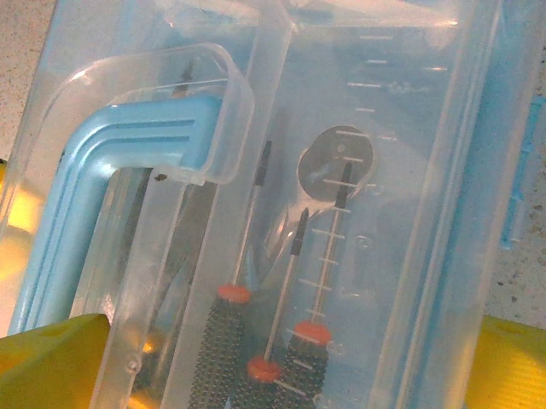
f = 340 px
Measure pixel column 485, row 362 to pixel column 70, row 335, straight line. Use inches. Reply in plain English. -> They're about 4 inches apart.
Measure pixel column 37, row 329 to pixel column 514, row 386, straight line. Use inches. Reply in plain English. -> They're about 4 inches apart.
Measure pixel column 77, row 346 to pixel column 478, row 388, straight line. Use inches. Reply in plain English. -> They're about 4 inches apart.
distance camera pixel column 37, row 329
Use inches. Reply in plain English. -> 3 inches.
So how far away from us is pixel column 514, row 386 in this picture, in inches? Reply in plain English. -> Around 3 inches.
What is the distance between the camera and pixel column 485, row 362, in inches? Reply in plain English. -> 3 inches or so.
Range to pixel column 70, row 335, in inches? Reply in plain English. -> 3 inches.
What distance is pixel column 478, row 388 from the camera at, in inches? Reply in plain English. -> That's 3 inches.
